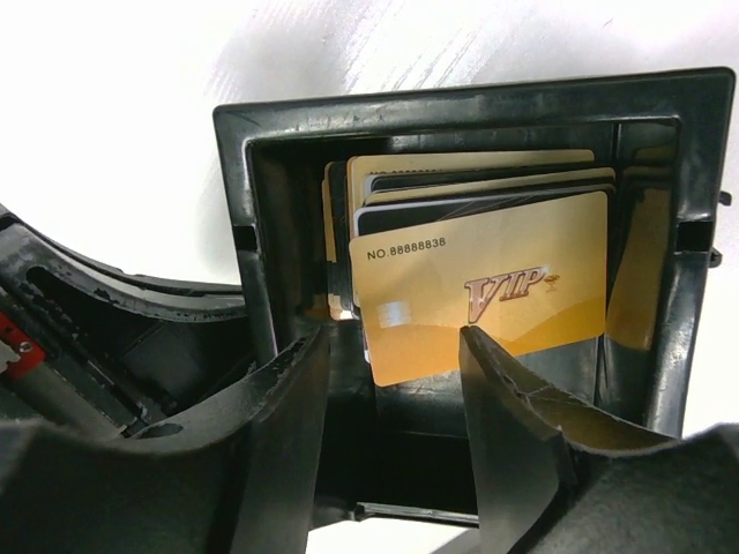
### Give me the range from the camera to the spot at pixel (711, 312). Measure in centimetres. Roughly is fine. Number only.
18

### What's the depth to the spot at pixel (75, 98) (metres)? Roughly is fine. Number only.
0.23

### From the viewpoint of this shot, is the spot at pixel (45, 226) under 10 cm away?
no

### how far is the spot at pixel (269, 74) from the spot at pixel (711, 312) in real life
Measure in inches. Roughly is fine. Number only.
8

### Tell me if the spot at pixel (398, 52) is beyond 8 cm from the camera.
yes

